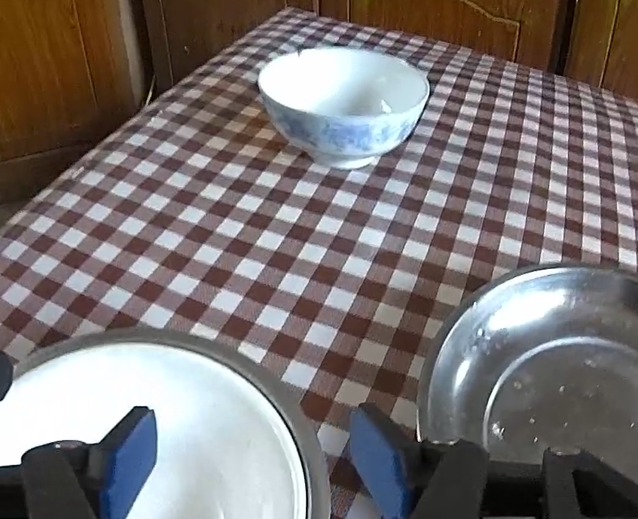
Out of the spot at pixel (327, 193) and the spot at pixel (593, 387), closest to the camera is the spot at pixel (593, 387).
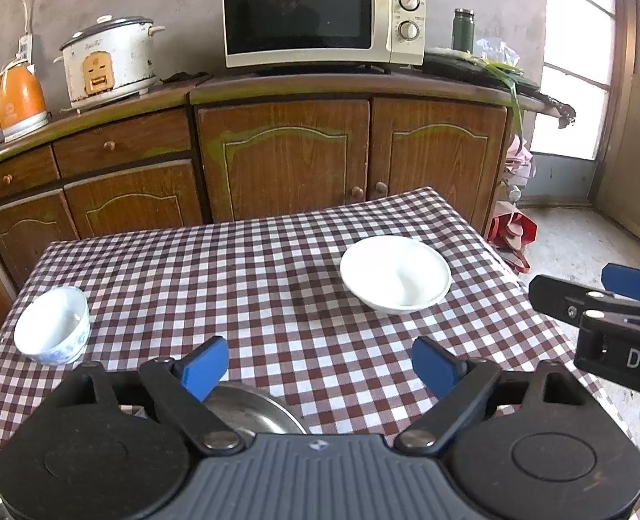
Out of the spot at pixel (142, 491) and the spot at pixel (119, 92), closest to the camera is the spot at pixel (142, 491).
